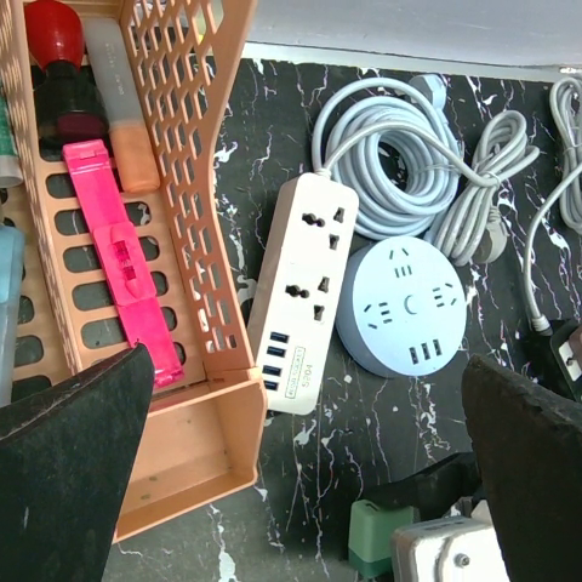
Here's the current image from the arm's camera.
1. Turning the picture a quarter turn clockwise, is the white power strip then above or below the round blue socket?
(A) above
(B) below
(A)
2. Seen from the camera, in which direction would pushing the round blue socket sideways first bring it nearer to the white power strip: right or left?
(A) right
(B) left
(B)
